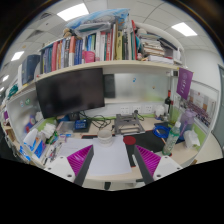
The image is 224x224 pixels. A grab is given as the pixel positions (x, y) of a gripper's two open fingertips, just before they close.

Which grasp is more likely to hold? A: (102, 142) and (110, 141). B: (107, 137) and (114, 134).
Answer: B

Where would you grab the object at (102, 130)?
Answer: [[97, 140], [112, 138]]

